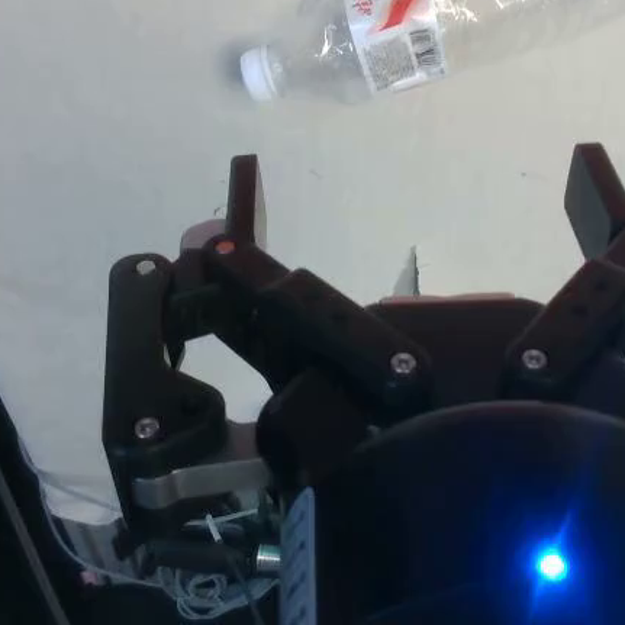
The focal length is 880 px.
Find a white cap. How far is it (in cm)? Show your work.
Location: (255, 65)
Endpoints: (252, 50), (263, 101)
Size in pixels = √((263 - 252)² + (101 - 50)²) = 52 px
Physical size ≈ 3.1 cm
Distance from the camera = focal length × physical size / size in pixels = 880 × 3.1 / 52 = 52.5 cm
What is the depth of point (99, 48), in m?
0.57
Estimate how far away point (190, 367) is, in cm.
78.1
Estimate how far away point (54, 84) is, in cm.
58.3
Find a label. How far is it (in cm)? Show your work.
Location: (390, 9)
Endpoints: (355, 44), (436, 18)
Size in pixels = √((436 - 355)² + (44 - 18)²) = 85 px
Physical size ≈ 4.6 cm
Distance from the camera = focal length × physical size / size in pixels = 880 × 4.6 / 85 = 47.6 cm
